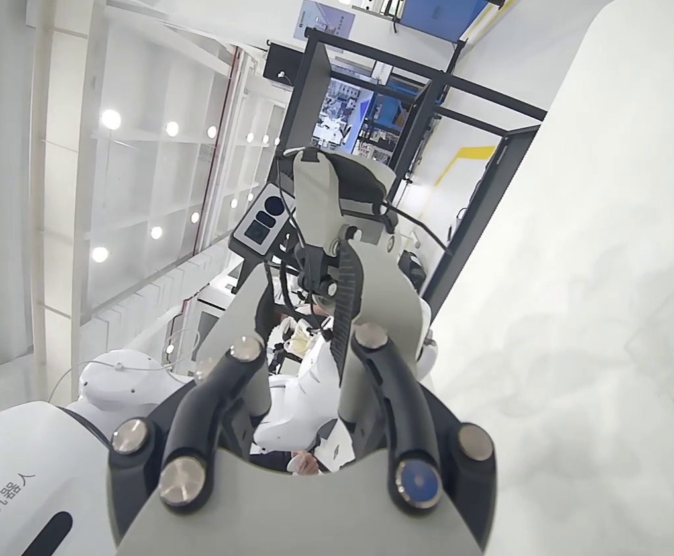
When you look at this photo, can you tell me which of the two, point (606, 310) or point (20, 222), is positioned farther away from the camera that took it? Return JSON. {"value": "point (20, 222)"}
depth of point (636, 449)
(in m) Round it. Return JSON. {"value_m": 0.2}
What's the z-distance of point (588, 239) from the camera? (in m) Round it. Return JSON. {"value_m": 0.3}
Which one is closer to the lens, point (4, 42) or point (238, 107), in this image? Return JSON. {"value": "point (4, 42)"}
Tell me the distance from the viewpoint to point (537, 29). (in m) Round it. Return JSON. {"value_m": 2.2}
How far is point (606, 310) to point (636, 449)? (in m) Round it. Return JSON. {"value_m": 0.1}
